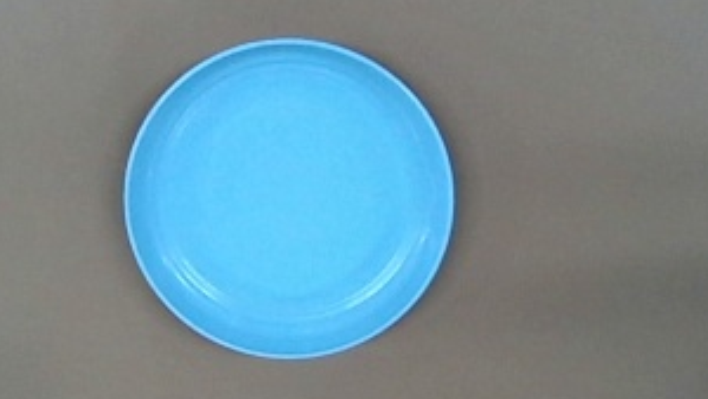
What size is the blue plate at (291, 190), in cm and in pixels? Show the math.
Actual size ≈ 19.9 cm
Opposite edges: (126, 198), (451, 198)
Apparent size = 451 - 126 = 325 px
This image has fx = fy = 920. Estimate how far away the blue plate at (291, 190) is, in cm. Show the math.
Depth = focal length * actual size / apparent size = 920 * 19.9 / 325 = 56.3 cm
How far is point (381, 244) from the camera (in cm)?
57.3
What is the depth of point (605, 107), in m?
0.56
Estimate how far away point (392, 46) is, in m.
0.56
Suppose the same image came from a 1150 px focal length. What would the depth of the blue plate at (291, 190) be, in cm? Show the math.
Depth = focal length * actual size / apparent size = 1150 * 19.9 / 325 = 70.4 cm
